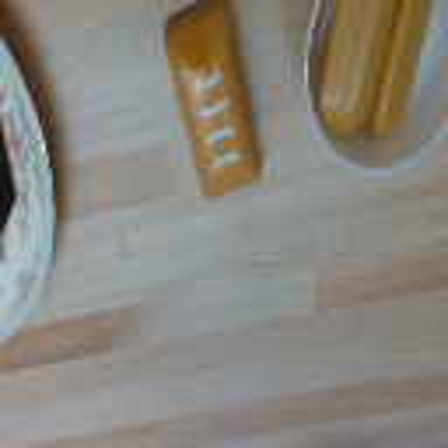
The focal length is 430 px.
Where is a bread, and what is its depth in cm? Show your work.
Pixel: (215, 96)
Opposite edges: (180, 105), (245, 91)
Span in pixels = sqrt((245 - 180)**2 + (105 - 91)**2) = 66 px
Real span ~ 4.8 cm
Distance from the camera = focal length * real span / span in pixels = 430 * 4.8 / 66 = 31.3 cm
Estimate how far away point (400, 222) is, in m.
0.367
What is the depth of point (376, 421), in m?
0.444
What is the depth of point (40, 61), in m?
0.326
